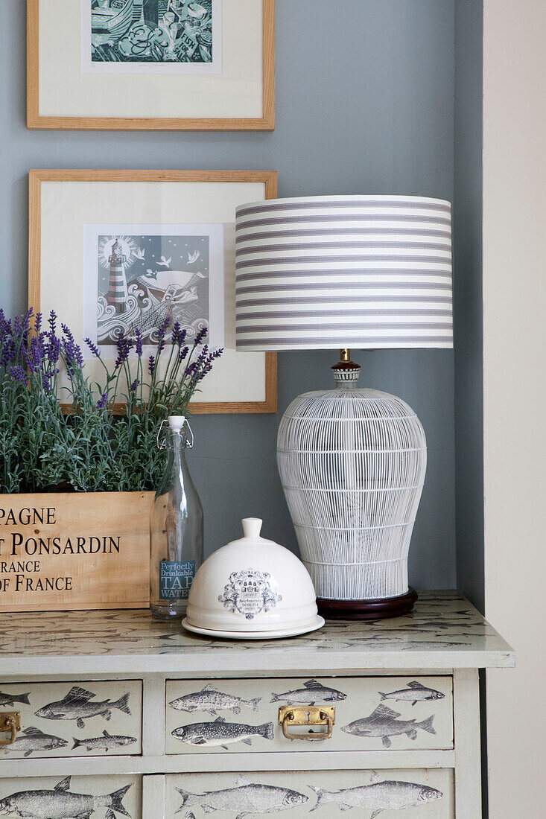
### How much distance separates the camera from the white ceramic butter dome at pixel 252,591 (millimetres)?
About 1768 mm.

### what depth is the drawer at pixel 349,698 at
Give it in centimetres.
About 176.1 cm.

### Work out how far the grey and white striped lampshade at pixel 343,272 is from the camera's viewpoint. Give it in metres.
About 1.805 m.

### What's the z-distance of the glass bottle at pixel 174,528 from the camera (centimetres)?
About 193.4 cm.

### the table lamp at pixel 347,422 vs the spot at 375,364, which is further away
The spot at 375,364.

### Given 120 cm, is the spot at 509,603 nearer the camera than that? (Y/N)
N.

